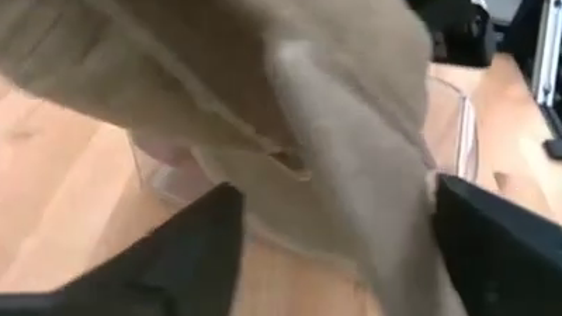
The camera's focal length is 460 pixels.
Which one, up or down in the camera frame, makes the tool point straight at the hat at (205, 63)?
Answer: Up
How far to go forward till I'm level with the hat at (205, 63)? Roughly is fine.
Answer: 6 millimetres
Is it a move to the right to line the TCP up with the hat at (205, 63)?
Answer: No
